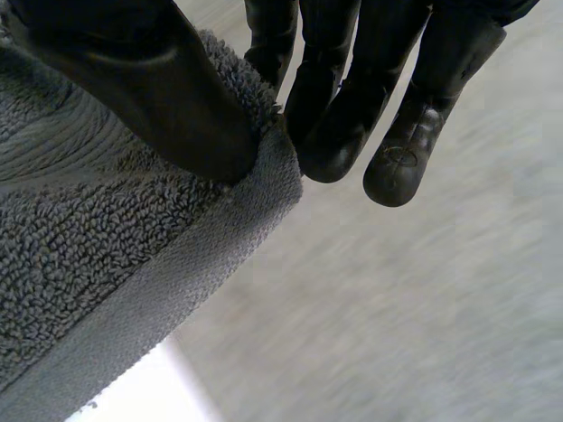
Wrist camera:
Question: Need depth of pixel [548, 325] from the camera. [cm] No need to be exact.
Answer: 56cm.

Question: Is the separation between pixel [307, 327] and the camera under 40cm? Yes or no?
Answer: No.

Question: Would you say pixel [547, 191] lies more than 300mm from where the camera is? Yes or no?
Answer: Yes.

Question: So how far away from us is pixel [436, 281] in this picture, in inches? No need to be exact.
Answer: 22in.

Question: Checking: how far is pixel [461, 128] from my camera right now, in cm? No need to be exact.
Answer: 54cm.

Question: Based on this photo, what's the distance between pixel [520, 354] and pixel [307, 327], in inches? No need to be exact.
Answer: 13in.

